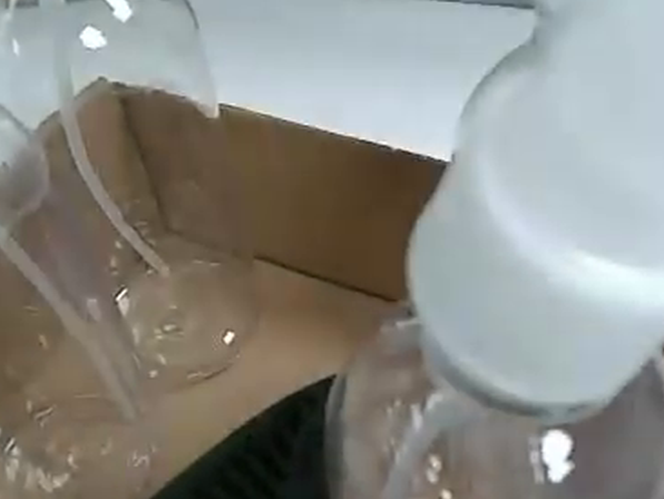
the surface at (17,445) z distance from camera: 201 millimeters
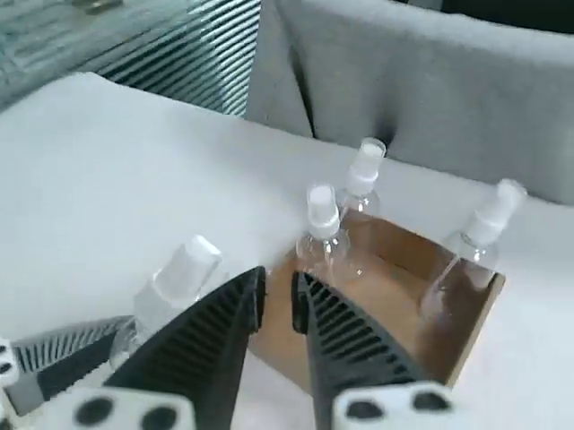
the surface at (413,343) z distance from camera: 343 millimeters
